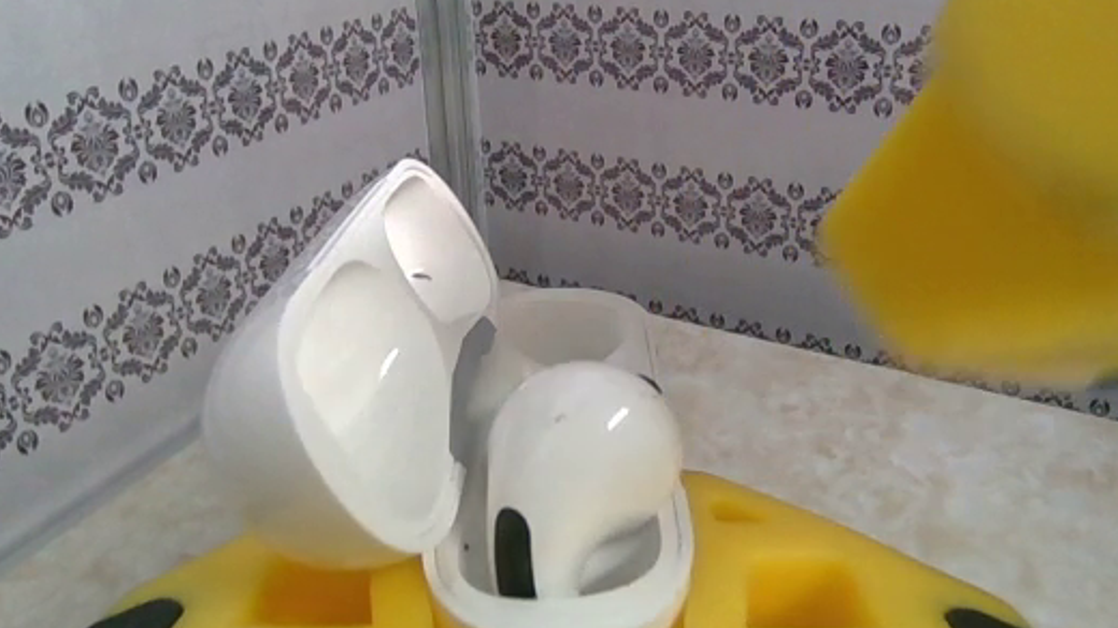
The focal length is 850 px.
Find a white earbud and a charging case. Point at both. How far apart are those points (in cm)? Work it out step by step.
White earbud: pixel (585, 452), depth ≈ 6.4 cm
Charging case: pixel (342, 437), depth ≈ 6.1 cm
Gap across the image ≈ 1.8 cm
Depth gap = 6.4 - 6.1 = 0.3 cm
Straight-line distance = sqrt(gap across the image^2 + depth gap^2) = sqrt(1.8^2 + 0.3^2) = 1.8 cm
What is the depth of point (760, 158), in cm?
68.9
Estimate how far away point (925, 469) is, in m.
0.519
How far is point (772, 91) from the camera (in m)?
0.664
